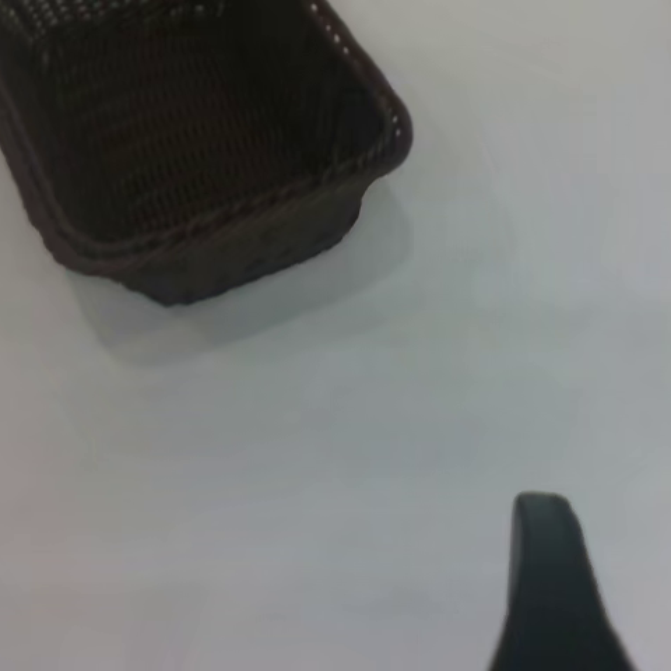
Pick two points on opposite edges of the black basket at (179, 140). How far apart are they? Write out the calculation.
Actual span: about 19.8 cm
Opposite edges: (2, 153), (408, 153)
Span in pixels = 408 - 2 = 406 px
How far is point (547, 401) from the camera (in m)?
0.49
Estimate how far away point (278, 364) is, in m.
0.49
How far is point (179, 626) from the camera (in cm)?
41.3
